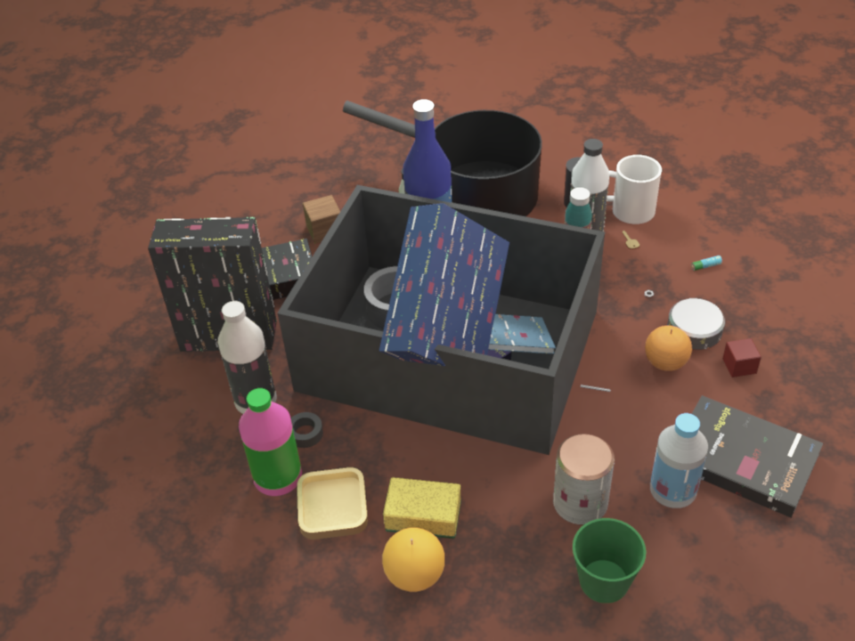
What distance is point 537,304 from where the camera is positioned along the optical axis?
1.691 meters

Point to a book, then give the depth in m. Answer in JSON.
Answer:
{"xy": [754, 456], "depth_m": 1.436}

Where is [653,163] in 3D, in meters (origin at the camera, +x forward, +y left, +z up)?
(1.801, -0.390, 0.271)

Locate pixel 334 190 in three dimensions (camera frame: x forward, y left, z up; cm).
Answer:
(192.6, 17.2, 24.1)

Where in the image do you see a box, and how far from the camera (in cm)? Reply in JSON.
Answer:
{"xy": [443, 286], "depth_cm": 142.2}

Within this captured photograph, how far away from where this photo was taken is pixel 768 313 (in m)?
1.660

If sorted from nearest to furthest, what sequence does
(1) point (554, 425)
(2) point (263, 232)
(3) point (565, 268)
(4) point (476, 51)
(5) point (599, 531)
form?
1. (5) point (599, 531)
2. (1) point (554, 425)
3. (3) point (565, 268)
4. (2) point (263, 232)
5. (4) point (476, 51)

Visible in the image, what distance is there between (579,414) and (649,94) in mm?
846

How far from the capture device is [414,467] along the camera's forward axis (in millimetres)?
1479

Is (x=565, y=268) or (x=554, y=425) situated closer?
(x=554, y=425)

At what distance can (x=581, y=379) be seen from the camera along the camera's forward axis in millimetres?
1581

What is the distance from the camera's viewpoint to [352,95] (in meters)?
2.139

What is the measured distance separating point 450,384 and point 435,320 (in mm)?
97

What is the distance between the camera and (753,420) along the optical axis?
58.23 inches

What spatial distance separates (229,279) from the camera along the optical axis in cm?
154.0

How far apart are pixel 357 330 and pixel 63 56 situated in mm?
1258

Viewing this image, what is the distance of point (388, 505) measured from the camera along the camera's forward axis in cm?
138.8

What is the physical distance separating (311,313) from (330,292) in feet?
0.237

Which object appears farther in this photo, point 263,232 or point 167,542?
point 263,232
